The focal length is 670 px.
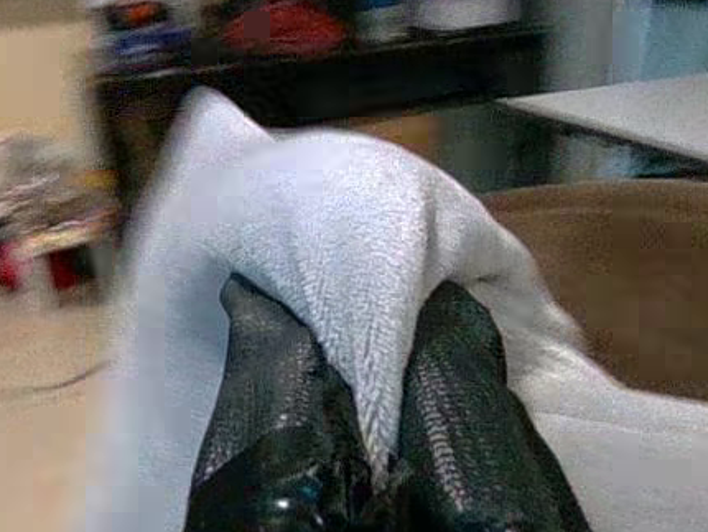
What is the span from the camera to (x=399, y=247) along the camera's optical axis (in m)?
0.074

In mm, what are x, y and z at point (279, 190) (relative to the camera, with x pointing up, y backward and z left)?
(10, -86, 10)

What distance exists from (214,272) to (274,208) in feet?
0.055

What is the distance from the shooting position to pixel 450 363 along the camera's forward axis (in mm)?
67

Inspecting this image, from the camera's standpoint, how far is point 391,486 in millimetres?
62

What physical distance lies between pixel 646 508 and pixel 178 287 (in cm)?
7.3

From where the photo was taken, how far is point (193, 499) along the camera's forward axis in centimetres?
6.1

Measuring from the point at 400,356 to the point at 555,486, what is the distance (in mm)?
18

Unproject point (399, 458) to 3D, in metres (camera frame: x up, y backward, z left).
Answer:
(-0.018, -0.063, -0.004)

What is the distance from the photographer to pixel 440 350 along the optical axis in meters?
0.069

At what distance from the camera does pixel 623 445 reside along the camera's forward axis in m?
0.099

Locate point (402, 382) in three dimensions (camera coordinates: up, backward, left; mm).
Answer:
(-12, -67, -5)

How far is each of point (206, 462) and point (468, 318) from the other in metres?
0.032

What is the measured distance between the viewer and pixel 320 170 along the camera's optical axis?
0.085 metres

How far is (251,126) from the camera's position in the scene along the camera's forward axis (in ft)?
0.408

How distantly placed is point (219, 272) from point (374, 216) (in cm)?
2.7

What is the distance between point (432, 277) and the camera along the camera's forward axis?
0.262 feet
